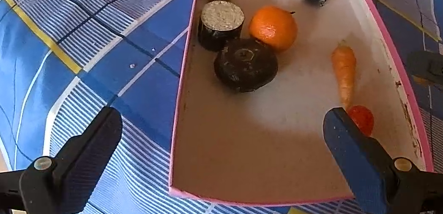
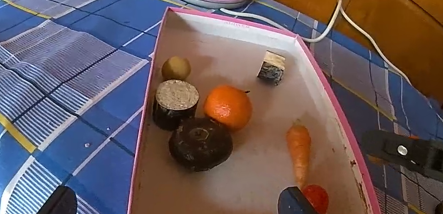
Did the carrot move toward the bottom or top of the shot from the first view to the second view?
Bottom.
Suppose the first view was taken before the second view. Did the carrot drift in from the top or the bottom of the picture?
The top.
